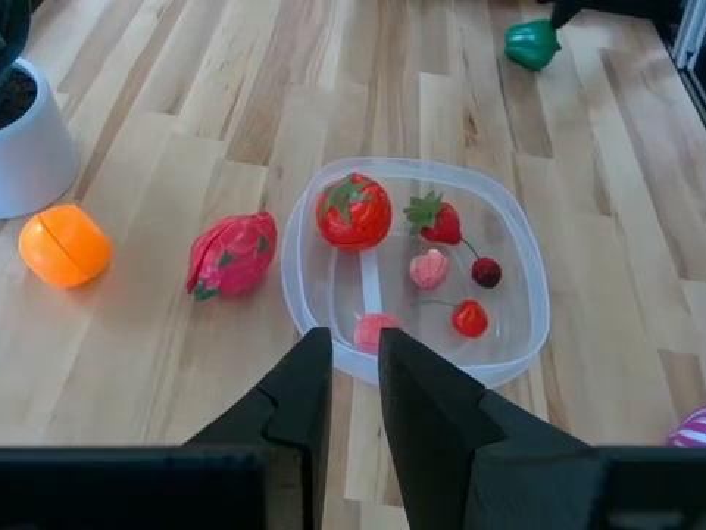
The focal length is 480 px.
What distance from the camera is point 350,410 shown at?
12.06 inches

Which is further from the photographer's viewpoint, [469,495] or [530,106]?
[530,106]

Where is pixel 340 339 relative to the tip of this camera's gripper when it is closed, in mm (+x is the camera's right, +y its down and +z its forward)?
(-11, 31, 217)

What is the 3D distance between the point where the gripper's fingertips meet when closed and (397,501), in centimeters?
21.0

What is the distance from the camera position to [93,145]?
0.393 m

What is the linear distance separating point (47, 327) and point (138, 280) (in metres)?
0.065

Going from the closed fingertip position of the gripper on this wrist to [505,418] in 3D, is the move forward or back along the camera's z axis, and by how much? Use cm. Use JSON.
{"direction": "back", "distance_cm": 4.3}

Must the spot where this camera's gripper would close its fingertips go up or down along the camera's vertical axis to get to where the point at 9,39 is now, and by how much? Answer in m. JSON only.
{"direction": "up", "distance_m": 0.156}

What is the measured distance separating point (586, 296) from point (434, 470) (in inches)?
14.08

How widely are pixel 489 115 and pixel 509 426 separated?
1.586ft

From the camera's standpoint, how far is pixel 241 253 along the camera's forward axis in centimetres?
30.9

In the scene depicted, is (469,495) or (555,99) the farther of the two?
(555,99)

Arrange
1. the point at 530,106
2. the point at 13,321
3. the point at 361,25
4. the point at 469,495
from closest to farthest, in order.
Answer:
the point at 469,495 < the point at 13,321 < the point at 530,106 < the point at 361,25

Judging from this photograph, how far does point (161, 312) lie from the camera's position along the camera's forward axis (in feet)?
1.052

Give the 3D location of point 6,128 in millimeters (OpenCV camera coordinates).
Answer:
(-226, -89, 293)

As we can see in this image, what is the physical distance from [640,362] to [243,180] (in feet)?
1.106

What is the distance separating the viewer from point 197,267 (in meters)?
0.307

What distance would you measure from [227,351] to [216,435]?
0.266 metres

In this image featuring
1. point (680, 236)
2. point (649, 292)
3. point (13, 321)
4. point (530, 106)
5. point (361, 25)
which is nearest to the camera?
point (13, 321)

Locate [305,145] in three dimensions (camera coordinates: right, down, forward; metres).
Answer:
(-0.044, -0.109, 0.433)

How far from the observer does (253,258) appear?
0.314 metres

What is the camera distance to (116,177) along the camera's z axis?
37.8 centimetres

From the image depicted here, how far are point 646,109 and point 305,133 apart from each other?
1.274 feet

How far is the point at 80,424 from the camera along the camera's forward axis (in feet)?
0.894

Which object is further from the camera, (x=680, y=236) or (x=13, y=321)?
(x=680, y=236)

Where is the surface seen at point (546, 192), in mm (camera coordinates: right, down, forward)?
(176, -66, 448)

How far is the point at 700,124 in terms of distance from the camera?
54.9 cm
